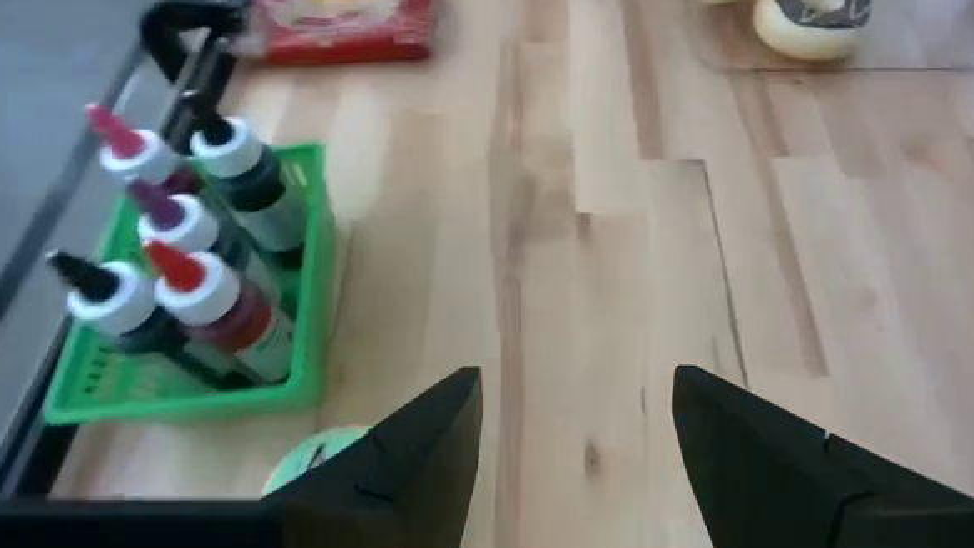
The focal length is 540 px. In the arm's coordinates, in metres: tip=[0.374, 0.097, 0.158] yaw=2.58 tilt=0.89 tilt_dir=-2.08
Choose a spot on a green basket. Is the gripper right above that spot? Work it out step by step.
Green basket: pixel (109, 385)
Where the gripper would land: (577, 515)
Gap right in the image ≈ -0.215 m
Gap up in the image ≈ 0.050 m
Image right, in the arm's axes = (cos(yaw), sin(yaw)) = (cos(2.58), sin(2.58)) = (-0.846, 0.533)
Image up, in the arm's axes = (-sin(yaw), cos(yaw)) = (-0.533, -0.846)
Move = gap right * image right + gap up * image up = -0.215 * (-0.846, 0.533) + 0.050 * (-0.533, -0.846) = (0.155, -0.157) m
Goal = tip + move = (0.374, 0.097) + (0.155, -0.157) = (0.529, -0.060) m
Length of the move = sqrt(0.155^2 + (-0.157)^2) = 0.221 m
Lined up (within 0.02 m)? 0.221 >= 0.02, so no
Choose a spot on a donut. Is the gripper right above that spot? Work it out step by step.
Donut: pixel (811, 17)
Where the gripper would land: (577, 515)
Gap right in the image ≈ 0.181 m
Gap up in the image ≈ 0.323 m
Image right, in the arm's axes = (cos(yaw), sin(yaw)) = (cos(2.58), sin(2.58)) = (-0.846, 0.533)
Image up, in the arm's axes = (-sin(yaw), cos(yaw)) = (-0.533, -0.846)
Move = gap right * image right + gap up * image up = 0.181 * (-0.846, 0.533) + 0.323 * (-0.533, -0.846) = (-0.325, -0.177) m
Goal = tip + move = (0.374, 0.097) + (-0.325, -0.177) = (0.049, -0.080) m
Length of the move = sqrt((-0.325)^2 + (-0.177)^2) = 0.370 m
Lined up (within 0.02 m)? 0.370 >= 0.02, so no
